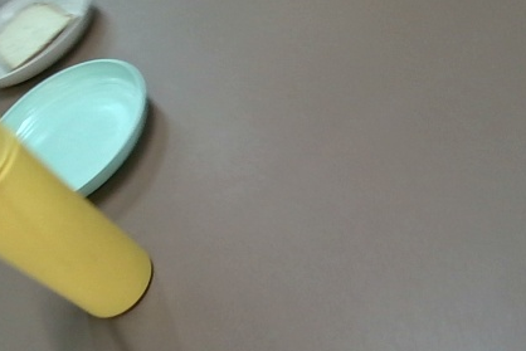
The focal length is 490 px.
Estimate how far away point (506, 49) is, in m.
0.36
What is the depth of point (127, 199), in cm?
42.7
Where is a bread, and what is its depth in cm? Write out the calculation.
Location: (38, 24)
Edge pixels: (0, 61), (55, 6)
Apparent size = √((55 − 0)² + (61 − 6)²) = 78 px
True size ≈ 10.4 cm
Depth = focal length × true size / apparent size = 490 × 10.4 / 78 = 65.3 cm
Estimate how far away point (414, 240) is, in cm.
31.1
